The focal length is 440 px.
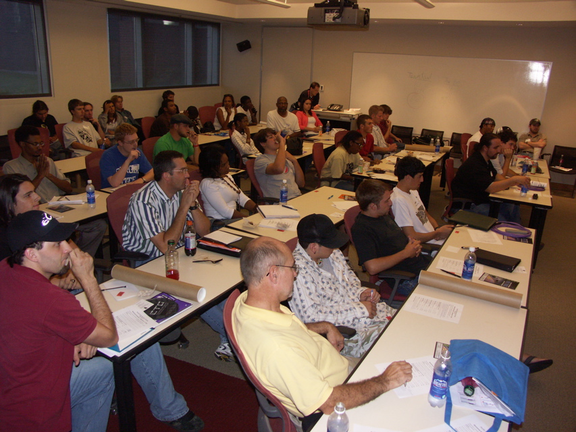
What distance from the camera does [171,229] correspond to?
10.2 ft

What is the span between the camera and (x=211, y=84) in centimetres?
1214

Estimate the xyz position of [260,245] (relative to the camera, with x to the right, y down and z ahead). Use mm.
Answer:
(-121, 132, 1960)

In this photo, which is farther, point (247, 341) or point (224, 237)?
point (224, 237)

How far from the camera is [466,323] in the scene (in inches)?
96.8

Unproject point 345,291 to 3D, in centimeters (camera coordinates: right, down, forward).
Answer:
(37, 49, 280)

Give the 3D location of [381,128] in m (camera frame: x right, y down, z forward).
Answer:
(1.82, -1.71, 8.57)

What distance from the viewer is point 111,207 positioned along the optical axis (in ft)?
10.9

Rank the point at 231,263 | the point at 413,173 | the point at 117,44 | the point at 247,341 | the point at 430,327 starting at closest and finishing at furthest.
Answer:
the point at 247,341 < the point at 430,327 < the point at 231,263 < the point at 413,173 < the point at 117,44

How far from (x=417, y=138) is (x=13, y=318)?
8.69 metres

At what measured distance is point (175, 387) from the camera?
9.83 feet

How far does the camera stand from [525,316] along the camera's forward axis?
254cm

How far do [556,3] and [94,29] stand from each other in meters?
8.37

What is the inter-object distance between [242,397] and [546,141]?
29.3 feet

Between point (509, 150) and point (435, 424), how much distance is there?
5.02 m

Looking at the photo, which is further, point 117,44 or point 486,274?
point 117,44

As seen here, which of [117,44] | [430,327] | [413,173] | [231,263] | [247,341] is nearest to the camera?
[247,341]

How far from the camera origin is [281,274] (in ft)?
6.33

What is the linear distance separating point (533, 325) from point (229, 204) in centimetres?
302

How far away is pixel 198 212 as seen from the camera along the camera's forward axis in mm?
3547

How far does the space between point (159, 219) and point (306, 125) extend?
642cm

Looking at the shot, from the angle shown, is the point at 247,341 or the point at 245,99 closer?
the point at 247,341

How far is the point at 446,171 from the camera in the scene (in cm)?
557
